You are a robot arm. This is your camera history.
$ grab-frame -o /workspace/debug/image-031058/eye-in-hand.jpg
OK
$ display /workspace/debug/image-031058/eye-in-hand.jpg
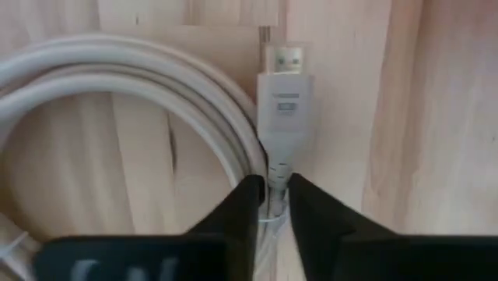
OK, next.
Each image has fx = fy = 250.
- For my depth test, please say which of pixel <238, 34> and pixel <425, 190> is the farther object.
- Pixel <425, 190>
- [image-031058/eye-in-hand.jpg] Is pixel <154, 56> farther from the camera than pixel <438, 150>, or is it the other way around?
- Pixel <438, 150>
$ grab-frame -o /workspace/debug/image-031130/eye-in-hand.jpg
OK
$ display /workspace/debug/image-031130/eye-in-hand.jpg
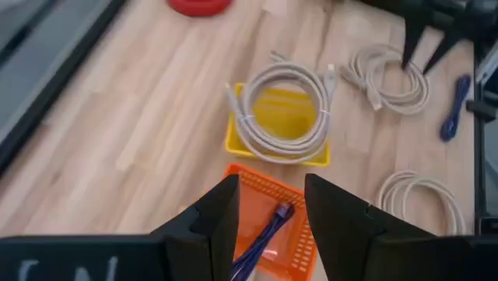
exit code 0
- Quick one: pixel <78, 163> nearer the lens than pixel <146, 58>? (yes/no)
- Yes
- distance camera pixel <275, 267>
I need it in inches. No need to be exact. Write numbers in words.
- Thirteen inches
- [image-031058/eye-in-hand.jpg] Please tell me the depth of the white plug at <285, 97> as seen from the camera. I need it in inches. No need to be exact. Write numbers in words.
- Four inches
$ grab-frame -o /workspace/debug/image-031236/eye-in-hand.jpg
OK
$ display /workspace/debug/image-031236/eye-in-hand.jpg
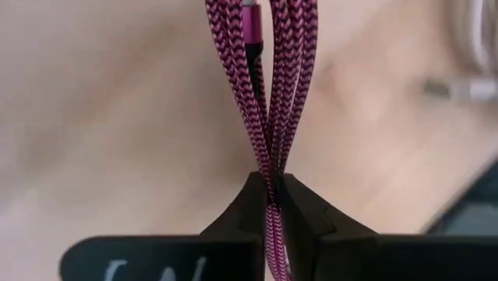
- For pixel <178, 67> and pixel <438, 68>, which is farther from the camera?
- Pixel <438, 68>
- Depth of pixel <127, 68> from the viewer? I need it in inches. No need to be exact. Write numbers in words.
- Three inches
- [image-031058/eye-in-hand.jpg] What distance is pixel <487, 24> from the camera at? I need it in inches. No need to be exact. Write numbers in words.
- Four inches
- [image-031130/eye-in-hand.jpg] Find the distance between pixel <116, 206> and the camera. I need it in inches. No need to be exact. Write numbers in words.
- Fourteen inches
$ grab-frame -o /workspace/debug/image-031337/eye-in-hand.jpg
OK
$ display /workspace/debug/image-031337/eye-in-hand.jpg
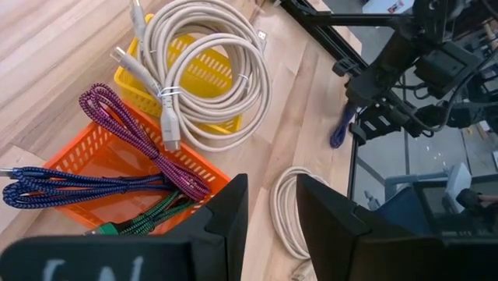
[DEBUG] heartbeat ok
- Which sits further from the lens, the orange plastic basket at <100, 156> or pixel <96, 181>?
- The orange plastic basket at <100, 156>
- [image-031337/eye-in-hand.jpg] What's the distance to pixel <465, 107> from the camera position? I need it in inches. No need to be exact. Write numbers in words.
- Twenty-six inches
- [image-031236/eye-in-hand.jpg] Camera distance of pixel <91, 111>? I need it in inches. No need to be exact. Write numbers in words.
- Three inches
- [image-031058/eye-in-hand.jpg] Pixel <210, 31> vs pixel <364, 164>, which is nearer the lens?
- Pixel <210, 31>
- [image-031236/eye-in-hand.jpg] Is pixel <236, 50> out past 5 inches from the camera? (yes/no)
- No
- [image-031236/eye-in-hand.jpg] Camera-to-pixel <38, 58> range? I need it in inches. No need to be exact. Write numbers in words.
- Three inches
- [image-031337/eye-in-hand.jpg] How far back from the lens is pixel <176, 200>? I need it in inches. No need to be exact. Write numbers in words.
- Eleven inches
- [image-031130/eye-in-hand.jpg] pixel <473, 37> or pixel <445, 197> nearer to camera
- Pixel <445, 197>
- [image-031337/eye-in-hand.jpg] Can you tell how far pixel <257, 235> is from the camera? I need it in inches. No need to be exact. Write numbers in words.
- Fourteen inches
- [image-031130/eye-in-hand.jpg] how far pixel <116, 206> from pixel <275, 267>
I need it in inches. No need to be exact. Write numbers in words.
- Ten inches
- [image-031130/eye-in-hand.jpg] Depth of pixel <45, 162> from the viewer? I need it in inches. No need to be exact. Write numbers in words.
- Fifteen inches
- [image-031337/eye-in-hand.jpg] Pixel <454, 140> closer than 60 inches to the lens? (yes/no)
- No
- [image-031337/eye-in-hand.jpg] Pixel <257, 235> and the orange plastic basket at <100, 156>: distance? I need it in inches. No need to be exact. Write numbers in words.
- Nine inches
